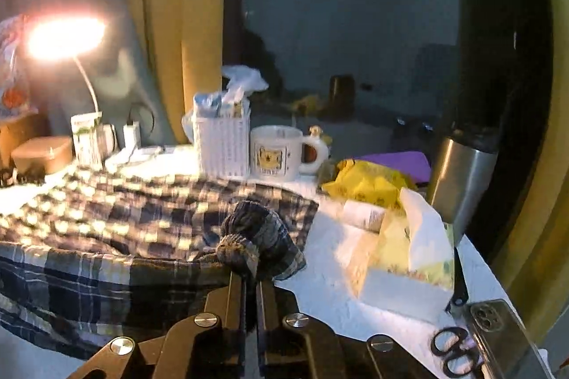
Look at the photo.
To make the centring error on the lamp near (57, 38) worse, should the camera be rotated left or right?

right

Counting items across the picture from one side, which side, left or right, should you count from for the lamp to be counted before the mug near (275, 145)?

left

